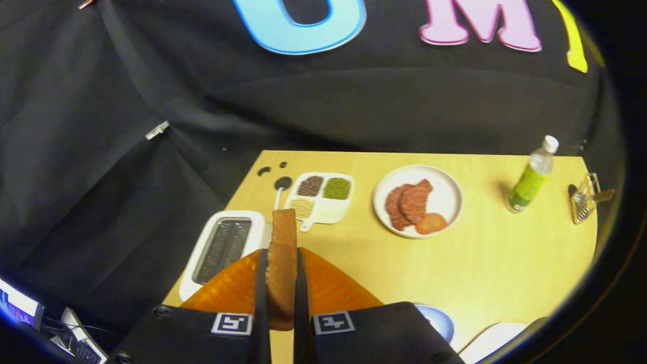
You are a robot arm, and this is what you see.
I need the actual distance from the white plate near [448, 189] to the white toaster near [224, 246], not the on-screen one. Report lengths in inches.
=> 20.0 in.
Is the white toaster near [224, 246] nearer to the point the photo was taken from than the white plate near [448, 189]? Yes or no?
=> Yes.
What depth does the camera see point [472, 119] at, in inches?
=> 21.3 in.
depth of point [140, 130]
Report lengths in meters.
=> 0.662 m.
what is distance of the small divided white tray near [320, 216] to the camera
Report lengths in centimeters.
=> 55.5 cm.
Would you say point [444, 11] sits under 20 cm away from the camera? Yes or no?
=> No.
